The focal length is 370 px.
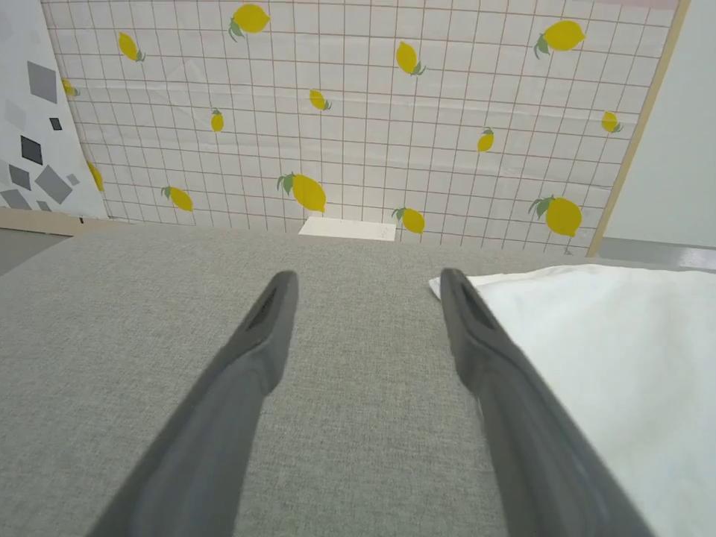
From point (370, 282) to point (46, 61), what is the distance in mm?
967

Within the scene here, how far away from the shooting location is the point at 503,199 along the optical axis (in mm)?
813

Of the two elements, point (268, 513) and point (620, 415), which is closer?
point (268, 513)

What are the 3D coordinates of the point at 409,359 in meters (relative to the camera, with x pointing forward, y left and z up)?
(0.226, -0.032, -0.056)

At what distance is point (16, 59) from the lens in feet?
2.503

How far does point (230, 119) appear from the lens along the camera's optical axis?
2.602 ft

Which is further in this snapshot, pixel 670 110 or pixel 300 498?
pixel 670 110

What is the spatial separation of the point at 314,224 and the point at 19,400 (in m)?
0.700

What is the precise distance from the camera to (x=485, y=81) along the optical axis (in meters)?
0.691

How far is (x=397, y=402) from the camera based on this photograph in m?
0.202

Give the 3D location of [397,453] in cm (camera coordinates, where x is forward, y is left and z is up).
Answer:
(17.7, -1.9, -8.9)

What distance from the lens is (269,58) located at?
71.5 centimetres

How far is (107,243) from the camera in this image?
0.362 metres

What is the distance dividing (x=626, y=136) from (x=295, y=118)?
678 mm

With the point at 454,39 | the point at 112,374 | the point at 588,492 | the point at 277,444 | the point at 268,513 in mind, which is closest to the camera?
the point at 588,492

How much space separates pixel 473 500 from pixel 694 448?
11.9cm

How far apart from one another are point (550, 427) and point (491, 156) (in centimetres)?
79.1

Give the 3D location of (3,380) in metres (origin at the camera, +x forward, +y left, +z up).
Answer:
(0.210, 0.213, -0.067)

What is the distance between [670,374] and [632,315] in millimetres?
58

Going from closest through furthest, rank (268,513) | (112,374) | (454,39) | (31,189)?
(268,513)
(112,374)
(454,39)
(31,189)

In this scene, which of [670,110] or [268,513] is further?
[670,110]

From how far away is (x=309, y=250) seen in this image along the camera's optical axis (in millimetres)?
346

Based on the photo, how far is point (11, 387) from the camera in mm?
205
